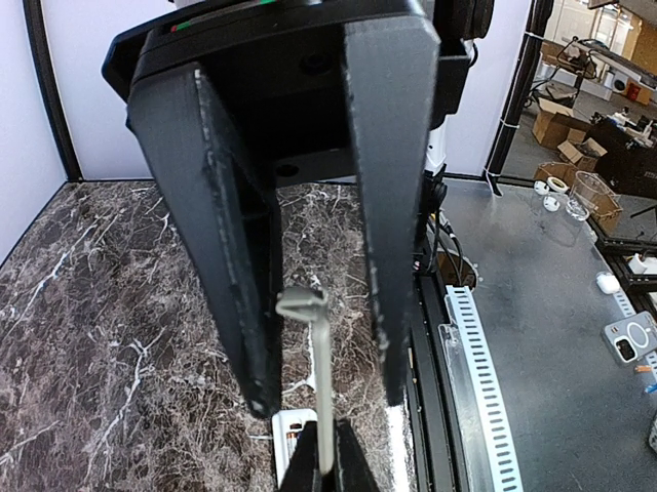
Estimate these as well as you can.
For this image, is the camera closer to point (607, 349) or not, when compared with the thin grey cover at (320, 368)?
No
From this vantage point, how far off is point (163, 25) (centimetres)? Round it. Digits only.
7
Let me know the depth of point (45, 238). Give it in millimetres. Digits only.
536
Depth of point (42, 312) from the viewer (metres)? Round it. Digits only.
0.42
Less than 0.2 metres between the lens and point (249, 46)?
Yes
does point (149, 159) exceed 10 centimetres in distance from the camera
No
